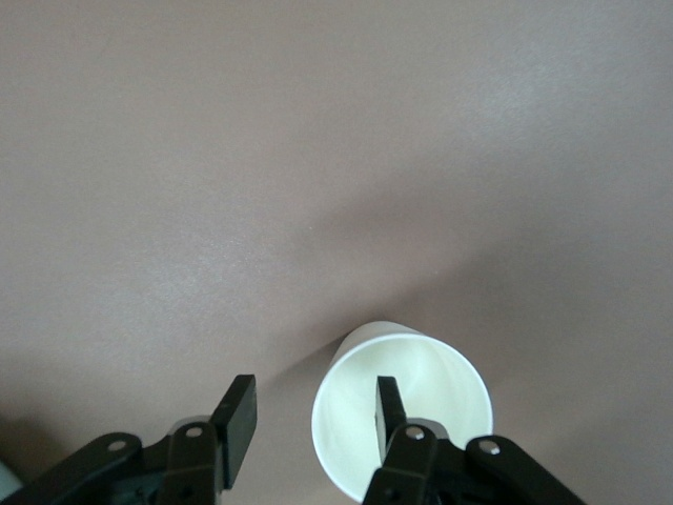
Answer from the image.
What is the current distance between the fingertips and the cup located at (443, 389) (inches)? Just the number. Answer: 3.5
